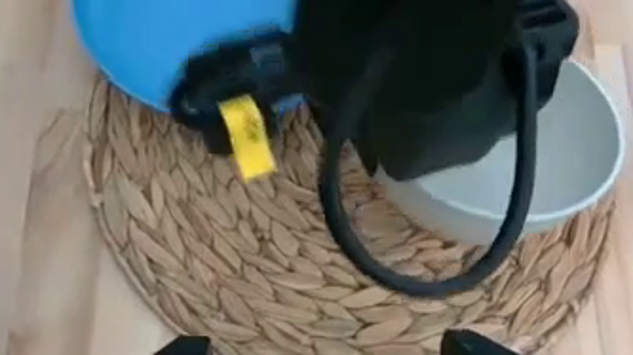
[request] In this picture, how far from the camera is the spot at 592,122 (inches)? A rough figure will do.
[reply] 15 in
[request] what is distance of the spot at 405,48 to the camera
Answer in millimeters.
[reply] 183 mm
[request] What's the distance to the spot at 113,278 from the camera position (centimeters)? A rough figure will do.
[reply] 38 cm
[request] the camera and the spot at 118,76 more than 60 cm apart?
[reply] no
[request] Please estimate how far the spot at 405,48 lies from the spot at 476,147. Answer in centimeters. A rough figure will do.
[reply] 9 cm
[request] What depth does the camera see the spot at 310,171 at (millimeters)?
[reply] 424 mm
